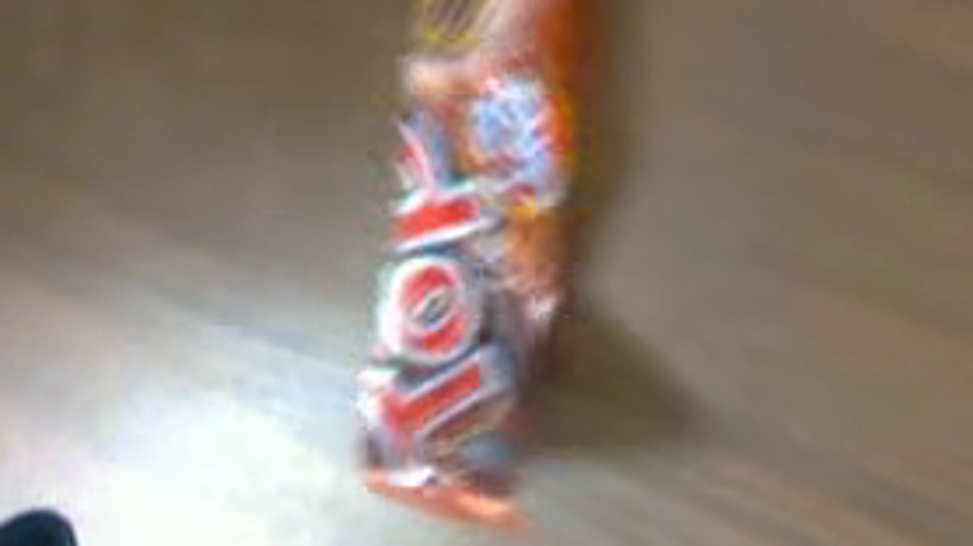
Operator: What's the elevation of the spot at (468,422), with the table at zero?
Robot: It's 0.029 m up.
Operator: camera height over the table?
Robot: It's 0.232 m up.
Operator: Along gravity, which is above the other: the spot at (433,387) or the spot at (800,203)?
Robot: It's the spot at (433,387).
